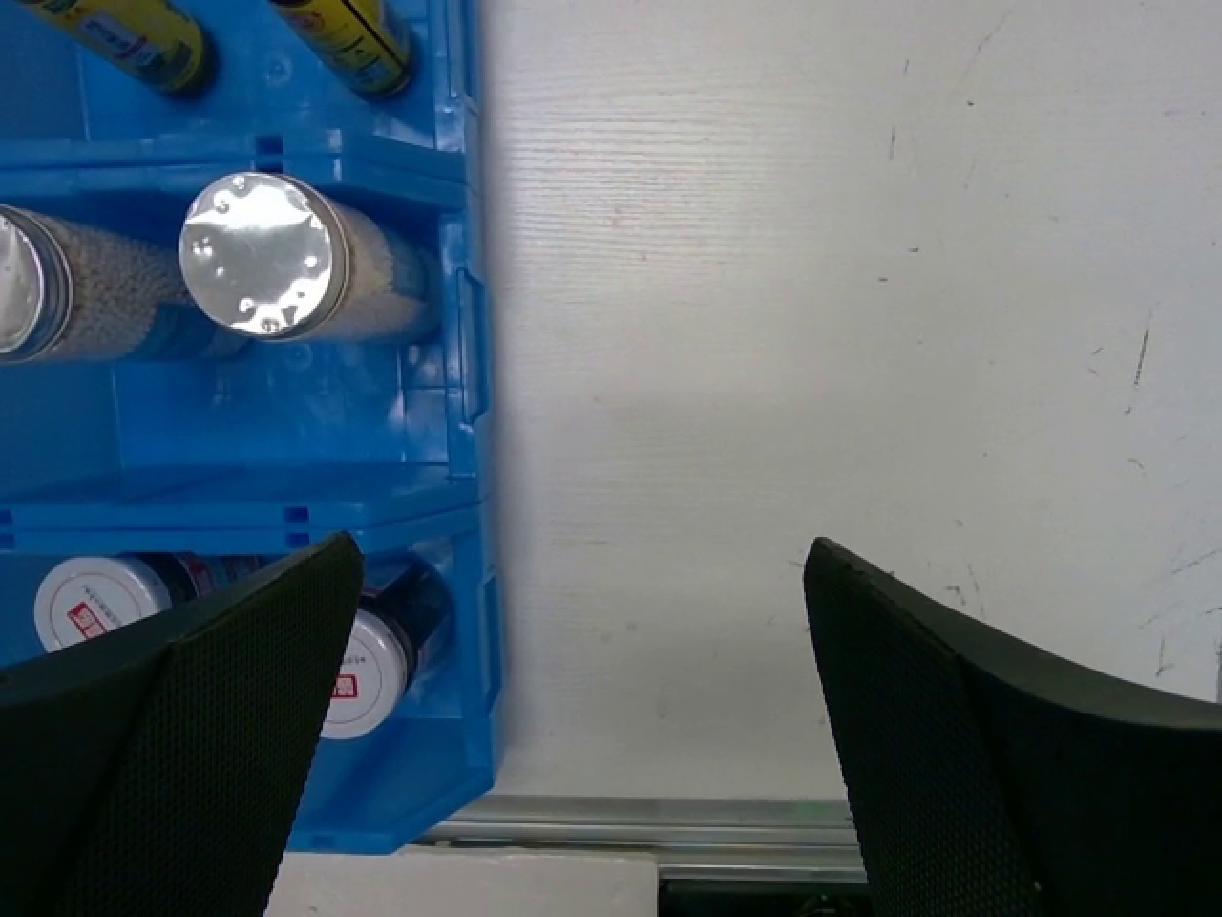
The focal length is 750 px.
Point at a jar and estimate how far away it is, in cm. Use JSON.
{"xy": [281, 262], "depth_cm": 26.1}
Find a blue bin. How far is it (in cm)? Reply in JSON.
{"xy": [264, 449], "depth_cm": 42.7}
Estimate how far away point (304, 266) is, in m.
0.26
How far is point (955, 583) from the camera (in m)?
0.42
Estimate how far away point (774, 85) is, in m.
0.39
